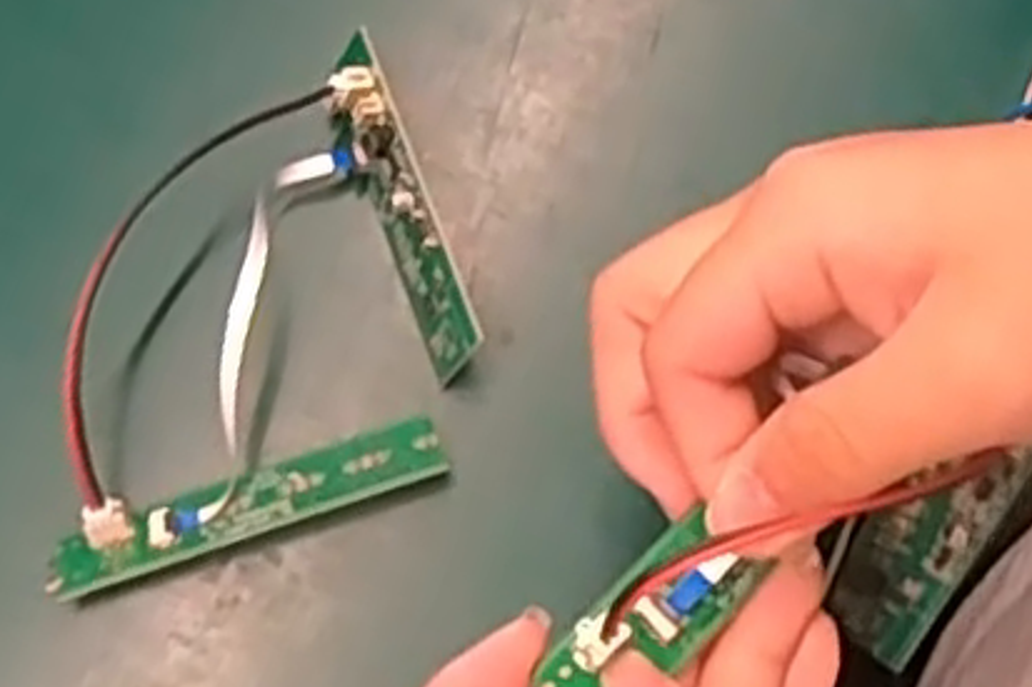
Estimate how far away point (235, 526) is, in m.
0.31
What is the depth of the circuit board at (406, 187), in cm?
33.6
